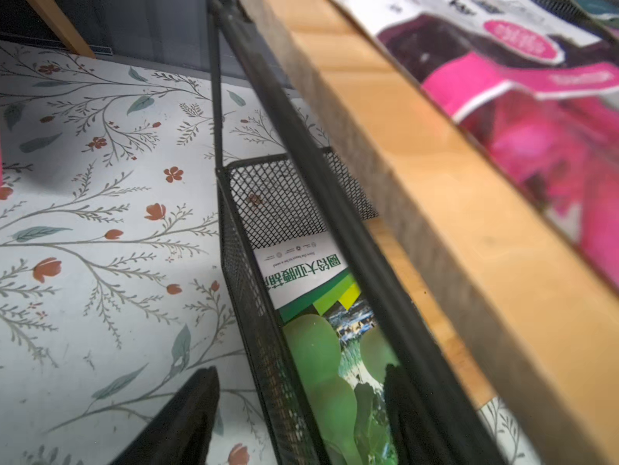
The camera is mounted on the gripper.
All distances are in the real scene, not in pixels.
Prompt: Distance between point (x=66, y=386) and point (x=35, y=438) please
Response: It's about 2.2 cm.

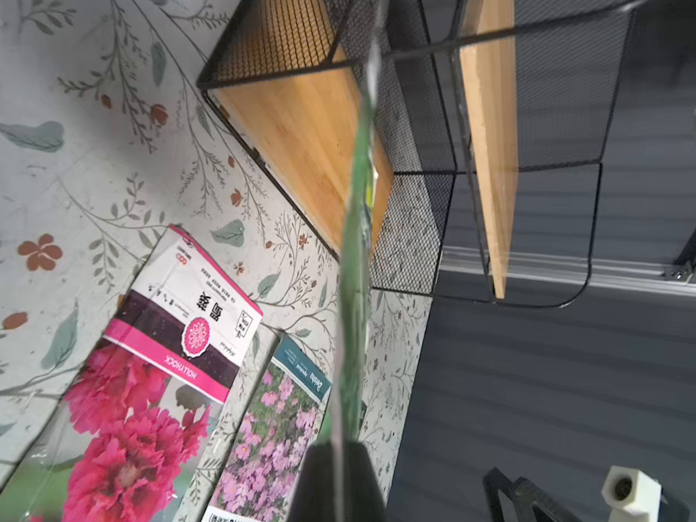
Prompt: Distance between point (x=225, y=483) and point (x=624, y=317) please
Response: It's about 75.7 cm.

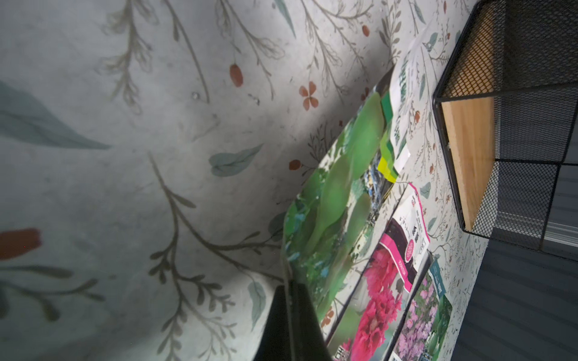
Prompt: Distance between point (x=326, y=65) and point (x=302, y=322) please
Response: It's about 11.7 cm.

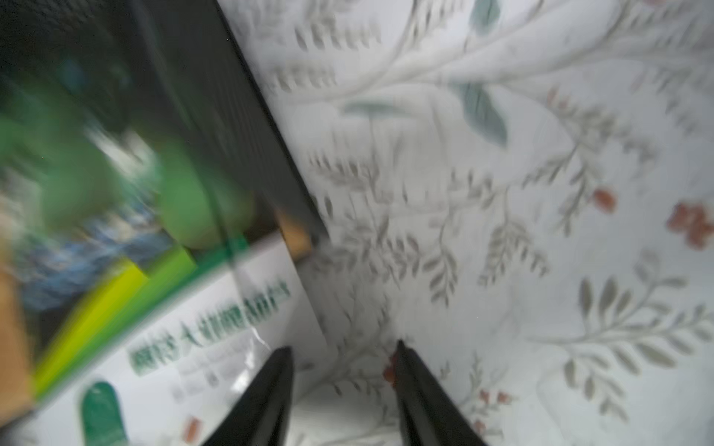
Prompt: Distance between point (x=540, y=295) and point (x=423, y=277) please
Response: It's about 4.7 cm.

